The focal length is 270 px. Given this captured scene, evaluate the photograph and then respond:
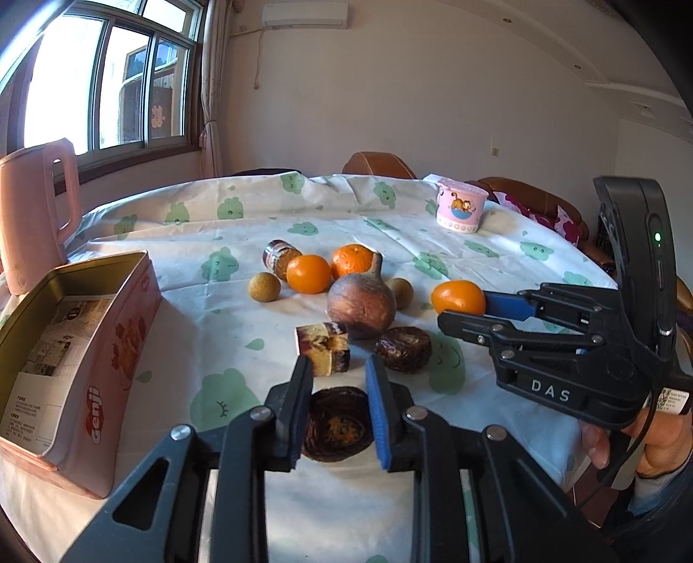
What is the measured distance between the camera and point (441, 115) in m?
2.023

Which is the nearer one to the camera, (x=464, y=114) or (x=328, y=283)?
(x=328, y=283)

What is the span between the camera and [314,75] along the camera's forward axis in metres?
1.799

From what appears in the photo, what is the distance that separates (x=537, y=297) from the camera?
14.8cm

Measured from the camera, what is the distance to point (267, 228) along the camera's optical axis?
0.372m

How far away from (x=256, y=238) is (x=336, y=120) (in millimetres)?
2329

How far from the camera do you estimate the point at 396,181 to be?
1.678ft

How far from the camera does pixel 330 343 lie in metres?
0.147

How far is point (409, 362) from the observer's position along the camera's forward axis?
15.4cm

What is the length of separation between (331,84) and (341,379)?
2629mm

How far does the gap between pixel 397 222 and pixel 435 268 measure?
0.173 metres

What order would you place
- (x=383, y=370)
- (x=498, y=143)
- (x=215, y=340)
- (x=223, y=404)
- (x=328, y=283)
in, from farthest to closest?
(x=498, y=143) > (x=328, y=283) > (x=215, y=340) > (x=223, y=404) > (x=383, y=370)

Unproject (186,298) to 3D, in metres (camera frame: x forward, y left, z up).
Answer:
(0.212, 0.138, -0.002)

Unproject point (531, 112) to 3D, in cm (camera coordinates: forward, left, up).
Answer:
(186.5, -221.1, 211.8)

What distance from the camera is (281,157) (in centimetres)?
224.5

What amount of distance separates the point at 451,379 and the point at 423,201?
44.7 centimetres
